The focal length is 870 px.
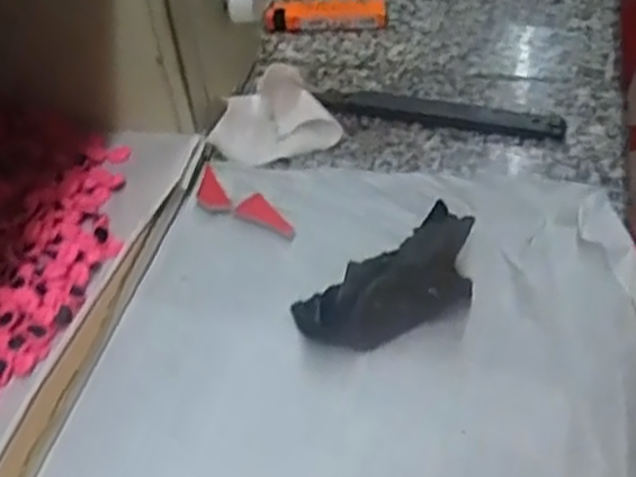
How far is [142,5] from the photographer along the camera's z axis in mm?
415

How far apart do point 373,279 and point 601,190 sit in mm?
131

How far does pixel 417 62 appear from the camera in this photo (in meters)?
0.540

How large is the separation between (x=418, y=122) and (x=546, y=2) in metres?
0.161

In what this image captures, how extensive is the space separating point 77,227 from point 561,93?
0.916ft

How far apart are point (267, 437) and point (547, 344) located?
12.3cm

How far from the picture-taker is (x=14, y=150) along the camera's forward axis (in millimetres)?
443

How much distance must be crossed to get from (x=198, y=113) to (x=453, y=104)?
144 mm

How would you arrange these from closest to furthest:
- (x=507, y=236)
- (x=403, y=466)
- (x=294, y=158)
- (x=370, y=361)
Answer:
(x=403, y=466) → (x=370, y=361) → (x=507, y=236) → (x=294, y=158)

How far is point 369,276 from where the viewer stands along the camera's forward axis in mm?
387

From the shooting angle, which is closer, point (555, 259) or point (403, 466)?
point (403, 466)

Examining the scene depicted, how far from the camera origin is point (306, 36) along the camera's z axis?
572 mm

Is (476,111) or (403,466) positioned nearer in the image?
(403,466)

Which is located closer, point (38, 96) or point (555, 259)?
point (555, 259)

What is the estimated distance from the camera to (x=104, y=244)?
1.338ft

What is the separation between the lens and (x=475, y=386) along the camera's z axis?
0.355 metres

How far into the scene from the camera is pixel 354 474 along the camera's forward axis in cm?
33.5

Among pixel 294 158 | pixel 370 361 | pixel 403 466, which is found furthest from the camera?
pixel 294 158

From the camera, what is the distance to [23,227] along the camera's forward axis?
0.404 meters

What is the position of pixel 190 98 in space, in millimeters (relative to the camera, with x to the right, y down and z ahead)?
(-67, -73, 458)

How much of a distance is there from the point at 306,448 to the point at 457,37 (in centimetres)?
31.1

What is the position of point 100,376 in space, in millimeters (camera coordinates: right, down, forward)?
(-94, 60, 380)

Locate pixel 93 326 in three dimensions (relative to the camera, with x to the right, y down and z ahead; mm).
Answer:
(-97, 38, 377)
